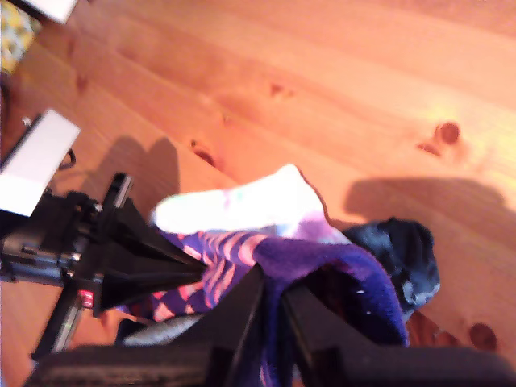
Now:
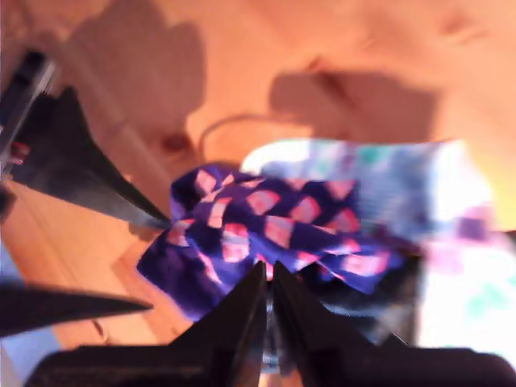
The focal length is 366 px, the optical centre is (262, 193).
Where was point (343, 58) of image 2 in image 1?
[212, 132]
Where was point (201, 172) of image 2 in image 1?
hidden
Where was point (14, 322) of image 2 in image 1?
moved
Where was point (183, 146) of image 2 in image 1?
hidden
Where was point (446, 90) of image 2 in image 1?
[281, 132]
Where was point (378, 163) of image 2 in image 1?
[242, 197]
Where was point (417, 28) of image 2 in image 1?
[255, 97]
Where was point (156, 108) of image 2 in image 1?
hidden
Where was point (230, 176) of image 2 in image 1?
hidden
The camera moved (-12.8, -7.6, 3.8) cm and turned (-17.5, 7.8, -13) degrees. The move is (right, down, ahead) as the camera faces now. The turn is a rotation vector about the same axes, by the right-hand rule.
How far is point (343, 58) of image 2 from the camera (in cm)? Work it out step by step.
Match in image 1: (212, 132)
Lens distortion: small
With the camera's turn undone = (212, 132) rotated by (17.5, -7.8, 13) degrees = (183, -14)
Parallax in x = 183 - 343 = -160 px
Pixels from centre = 183 - 262 = -79 px
Depth = (focal length * move right - pixels from centre * move ahead) / parallax = (366 * (-12.8) - (-79) * 3.8) / (-160) = (-4684.8 - (-300.2)) / (-160) = -4384.6 / (-160) = 27.4 cm
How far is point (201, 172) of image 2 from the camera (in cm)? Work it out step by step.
Match in image 1: hidden, so can't triangulate
Depth: about 26.6 cm
